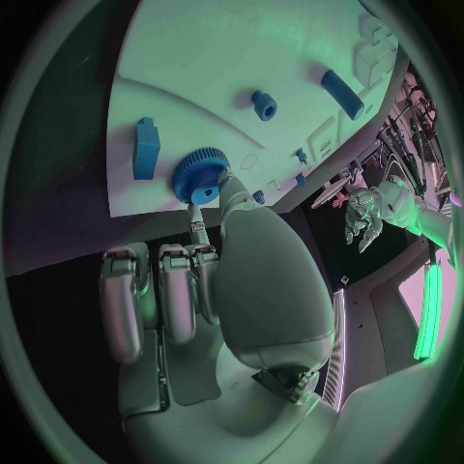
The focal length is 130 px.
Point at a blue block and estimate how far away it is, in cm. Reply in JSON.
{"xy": [147, 147], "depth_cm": 5.4}
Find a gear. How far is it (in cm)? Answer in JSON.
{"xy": [201, 176], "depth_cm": 11.1}
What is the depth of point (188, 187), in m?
0.120
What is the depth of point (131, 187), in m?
0.095
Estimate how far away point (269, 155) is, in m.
0.155
